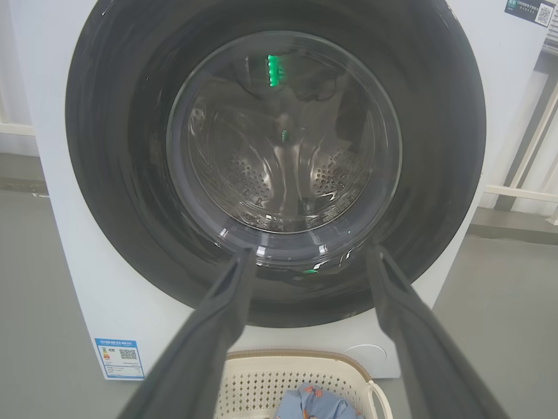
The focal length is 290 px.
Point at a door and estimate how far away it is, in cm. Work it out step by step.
Location: (441, 145)
Opposite edges: (72, 163), (482, 163)
Span in the image = 482 - 72 = 410 px
Physical span ≈ 45.9 cm
Depth = focal length * physical span / span in the image = 290 * 45.9 / 410 = 32.5 cm
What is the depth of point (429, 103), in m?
0.31
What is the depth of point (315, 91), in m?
0.35
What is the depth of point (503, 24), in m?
0.31
